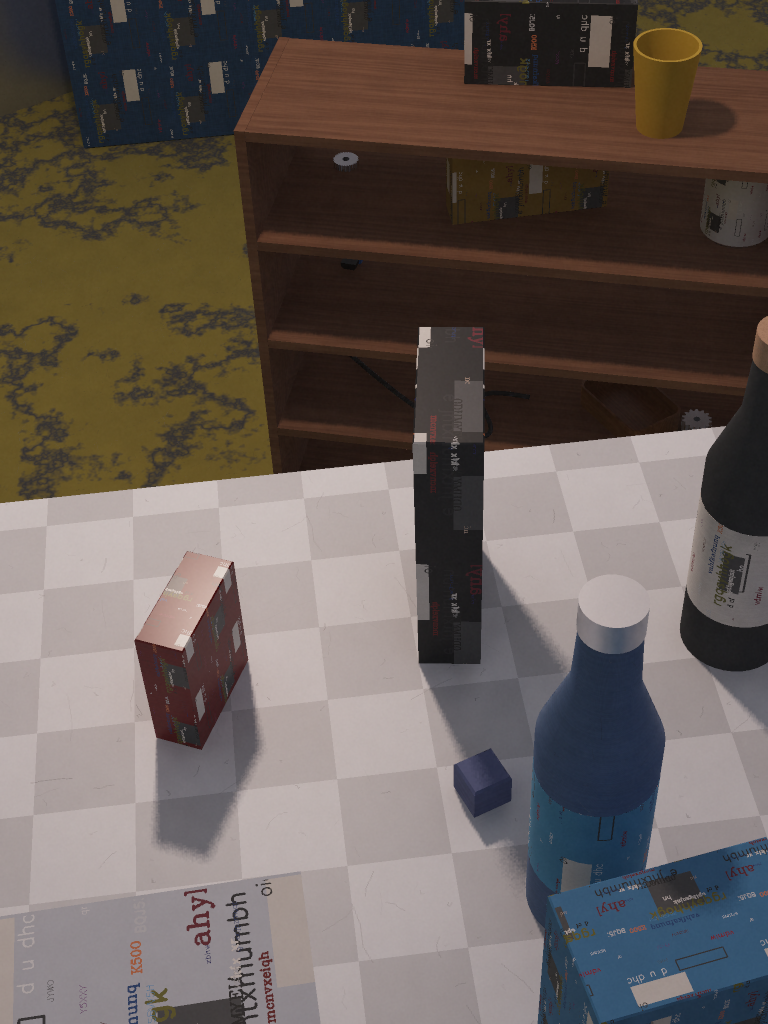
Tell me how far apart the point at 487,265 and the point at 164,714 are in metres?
0.87

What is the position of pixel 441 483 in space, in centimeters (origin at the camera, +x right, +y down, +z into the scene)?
(3.0, -1.5, 82.5)

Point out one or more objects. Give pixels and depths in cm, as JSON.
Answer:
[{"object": "bottle", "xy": [596, 752], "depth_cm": 69.5}]

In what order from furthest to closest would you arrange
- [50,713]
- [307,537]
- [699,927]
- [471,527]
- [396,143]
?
[396,143], [307,537], [50,713], [471,527], [699,927]

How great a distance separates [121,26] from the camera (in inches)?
104.73

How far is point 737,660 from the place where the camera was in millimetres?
914

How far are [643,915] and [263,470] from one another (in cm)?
161.6

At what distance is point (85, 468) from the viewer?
2229mm

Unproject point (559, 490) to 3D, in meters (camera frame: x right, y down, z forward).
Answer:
(0.116, -0.014, 1.033)

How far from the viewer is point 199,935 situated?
0.81 meters

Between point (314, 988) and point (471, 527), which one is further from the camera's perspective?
point (471, 527)

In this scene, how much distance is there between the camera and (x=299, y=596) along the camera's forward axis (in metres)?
0.97

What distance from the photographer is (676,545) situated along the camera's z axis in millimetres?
994

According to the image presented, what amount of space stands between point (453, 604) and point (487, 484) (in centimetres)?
16.4

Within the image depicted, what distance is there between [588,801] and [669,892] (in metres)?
0.08

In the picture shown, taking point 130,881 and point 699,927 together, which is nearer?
point 699,927

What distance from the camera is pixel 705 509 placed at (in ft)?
2.81

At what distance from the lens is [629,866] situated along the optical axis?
0.76 metres
